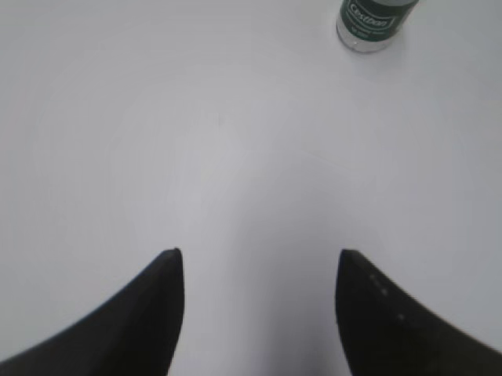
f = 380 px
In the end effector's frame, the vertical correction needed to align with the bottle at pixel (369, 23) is 2.9 inches up.
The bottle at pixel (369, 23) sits 10.8 inches from the gripper's fingertips.
